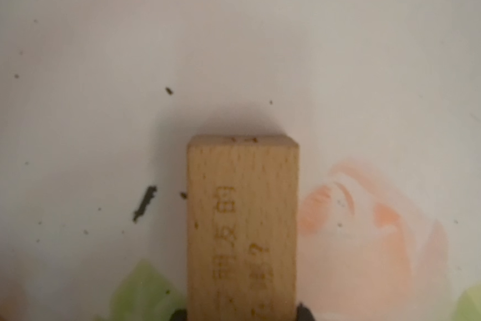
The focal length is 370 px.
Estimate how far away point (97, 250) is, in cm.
9.6
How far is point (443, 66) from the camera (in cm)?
9.4
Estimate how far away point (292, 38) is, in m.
0.09
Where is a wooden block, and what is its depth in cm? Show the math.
Location: (239, 169)
Opposite edges: (187, 300), (295, 300)
Apparent size = 295 - 187 = 108 px
Physical size: about 2.4 cm
Depth = focal length * physical size / apparent size = 370 * 2.4 / 108 = 8.2 cm
